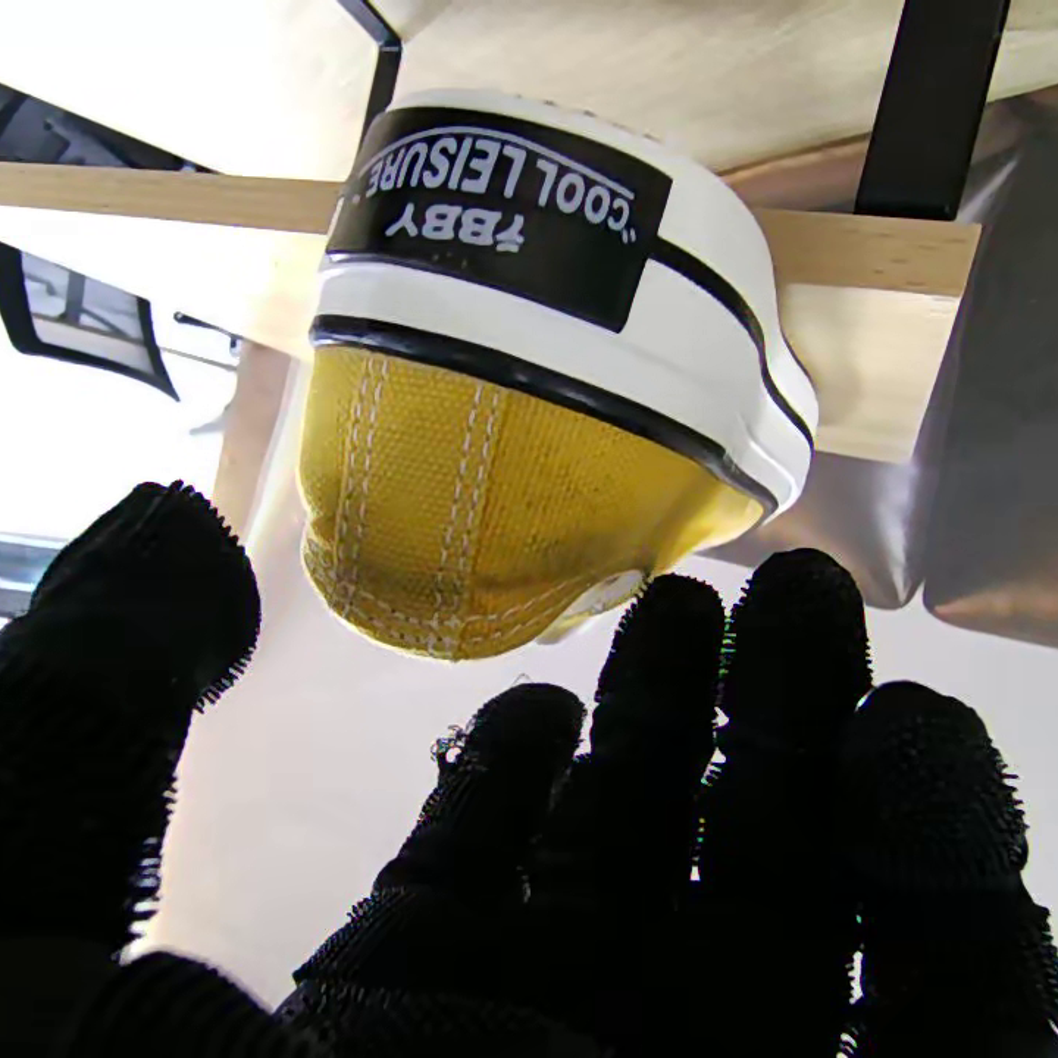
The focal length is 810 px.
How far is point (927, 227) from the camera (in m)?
0.134
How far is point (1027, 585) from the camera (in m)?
0.306
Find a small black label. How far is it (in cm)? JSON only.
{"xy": [485, 200], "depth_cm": 9.4}
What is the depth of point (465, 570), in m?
0.100
